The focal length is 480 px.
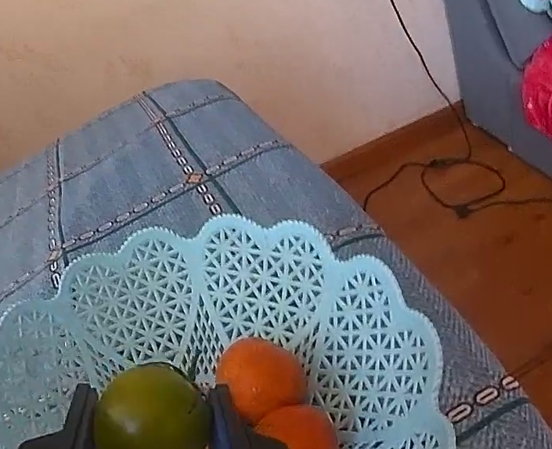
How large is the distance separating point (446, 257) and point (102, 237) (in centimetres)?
103.2

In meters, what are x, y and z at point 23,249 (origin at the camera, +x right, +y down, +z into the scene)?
(-0.215, 0.019, 0.373)

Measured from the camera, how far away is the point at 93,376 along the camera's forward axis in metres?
0.225

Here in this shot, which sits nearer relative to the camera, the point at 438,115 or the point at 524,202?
the point at 524,202

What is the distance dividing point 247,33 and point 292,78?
0.606ft

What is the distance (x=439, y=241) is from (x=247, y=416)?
3.803 feet

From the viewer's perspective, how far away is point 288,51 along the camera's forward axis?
1268 millimetres

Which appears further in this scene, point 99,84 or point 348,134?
point 348,134

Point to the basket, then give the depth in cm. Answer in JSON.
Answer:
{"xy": [373, 314], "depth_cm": 18.8}

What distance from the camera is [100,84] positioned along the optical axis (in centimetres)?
112.1

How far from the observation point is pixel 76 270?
23.3 centimetres

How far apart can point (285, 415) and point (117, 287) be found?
119 millimetres

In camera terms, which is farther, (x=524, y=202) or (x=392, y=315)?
(x=524, y=202)

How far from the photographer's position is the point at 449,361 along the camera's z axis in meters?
0.205

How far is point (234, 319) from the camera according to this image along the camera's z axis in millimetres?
234

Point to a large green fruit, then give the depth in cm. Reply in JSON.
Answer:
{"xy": [149, 432], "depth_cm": 10.1}

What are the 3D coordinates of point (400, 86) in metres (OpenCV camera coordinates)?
(0.411, -0.434, 1.459)

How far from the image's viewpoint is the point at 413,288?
0.800 ft

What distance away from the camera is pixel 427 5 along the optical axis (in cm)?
134.1
